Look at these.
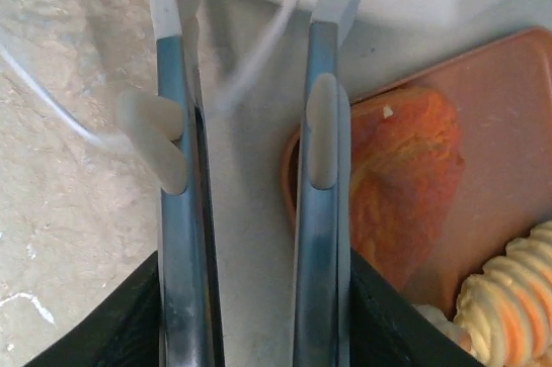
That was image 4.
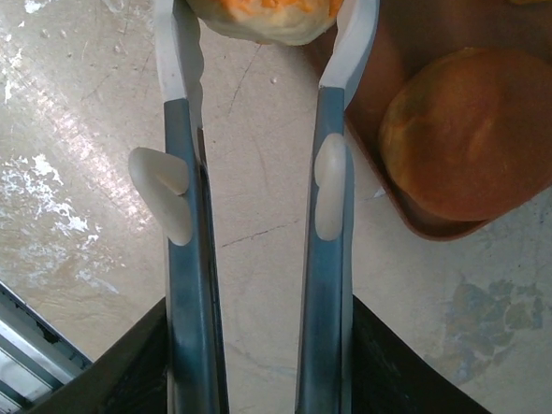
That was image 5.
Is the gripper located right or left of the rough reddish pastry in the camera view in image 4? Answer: left
